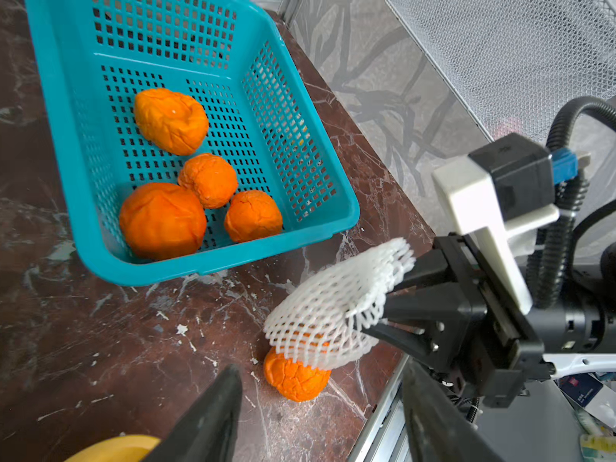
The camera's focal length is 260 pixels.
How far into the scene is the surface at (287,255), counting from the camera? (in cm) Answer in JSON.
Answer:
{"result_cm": 36.6}
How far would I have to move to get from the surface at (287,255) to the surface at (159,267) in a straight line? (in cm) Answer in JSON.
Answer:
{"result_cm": 19.7}
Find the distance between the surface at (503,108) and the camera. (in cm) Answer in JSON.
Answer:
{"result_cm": 45.4}
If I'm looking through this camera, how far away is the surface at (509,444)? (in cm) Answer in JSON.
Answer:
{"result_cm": 42.3}
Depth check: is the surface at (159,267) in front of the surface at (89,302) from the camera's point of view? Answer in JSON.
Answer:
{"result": true}
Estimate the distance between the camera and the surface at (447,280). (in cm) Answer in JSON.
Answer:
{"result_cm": 17.9}
